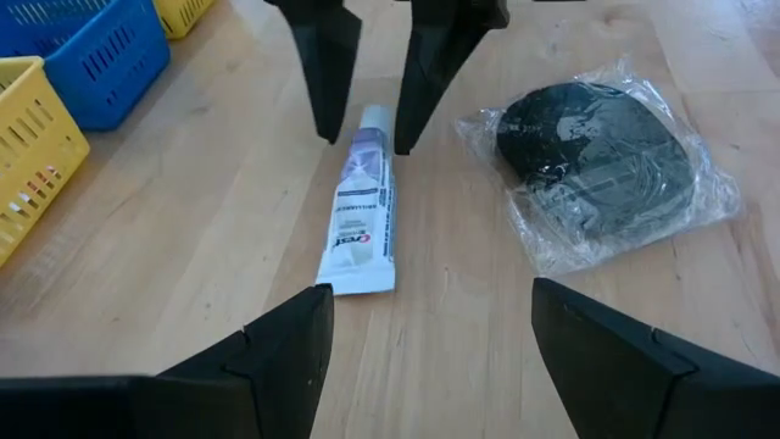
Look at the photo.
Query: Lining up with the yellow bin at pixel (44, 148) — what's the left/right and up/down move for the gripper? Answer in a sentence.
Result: To point right at the yellow bin at pixel (44, 148), I need to shift 207 mm left and 21 mm up.
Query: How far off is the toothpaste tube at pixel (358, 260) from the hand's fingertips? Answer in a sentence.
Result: The straight-line distance between the gripper tips and the toothpaste tube at pixel (358, 260) is 61 mm.
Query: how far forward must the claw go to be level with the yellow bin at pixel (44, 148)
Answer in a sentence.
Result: Looking down the gripper's axis, the fingertips are behind the yellow bin at pixel (44, 148) by 124 mm.
